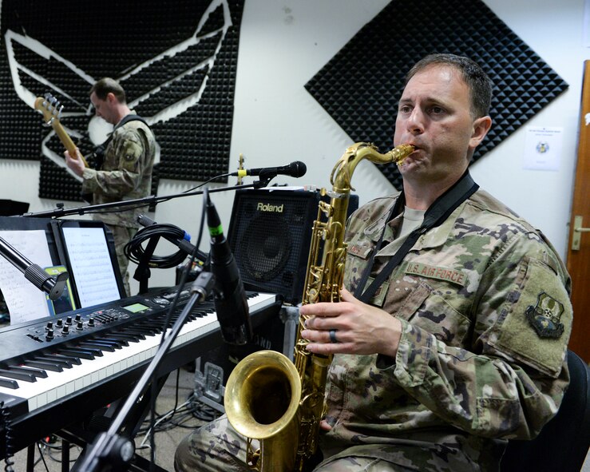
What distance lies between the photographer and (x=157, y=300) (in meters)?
1.81

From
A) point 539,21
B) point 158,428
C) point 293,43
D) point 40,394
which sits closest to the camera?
point 40,394

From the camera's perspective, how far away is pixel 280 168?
5.07 ft

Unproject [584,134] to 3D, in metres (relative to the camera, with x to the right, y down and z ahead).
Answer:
(2.05, -0.72, 3.09)

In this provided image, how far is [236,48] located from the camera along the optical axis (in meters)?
3.99

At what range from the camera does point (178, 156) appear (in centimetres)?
419

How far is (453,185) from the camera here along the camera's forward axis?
1.44 m

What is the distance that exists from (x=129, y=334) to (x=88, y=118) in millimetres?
3786

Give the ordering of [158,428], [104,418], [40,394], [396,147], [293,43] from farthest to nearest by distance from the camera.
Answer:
1. [293,43]
2. [158,428]
3. [104,418]
4. [396,147]
5. [40,394]

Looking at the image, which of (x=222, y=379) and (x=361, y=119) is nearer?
(x=222, y=379)

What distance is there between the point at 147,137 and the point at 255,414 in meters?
2.77

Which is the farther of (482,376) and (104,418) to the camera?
(104,418)

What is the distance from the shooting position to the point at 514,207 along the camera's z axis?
10.9 feet

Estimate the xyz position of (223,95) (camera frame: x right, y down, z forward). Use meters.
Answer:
(-0.67, -1.31, 4.06)

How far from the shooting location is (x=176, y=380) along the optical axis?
2.98 m

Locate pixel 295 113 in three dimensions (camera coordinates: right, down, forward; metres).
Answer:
(0.01, -1.09, 3.86)

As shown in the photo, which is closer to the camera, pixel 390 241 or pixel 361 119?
pixel 390 241

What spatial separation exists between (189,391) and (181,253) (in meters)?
1.66

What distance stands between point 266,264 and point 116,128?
6.42ft

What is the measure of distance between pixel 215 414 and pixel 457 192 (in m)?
2.17

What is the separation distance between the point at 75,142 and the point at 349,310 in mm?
4498

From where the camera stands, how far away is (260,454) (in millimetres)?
1252

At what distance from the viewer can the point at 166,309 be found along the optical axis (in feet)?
5.69
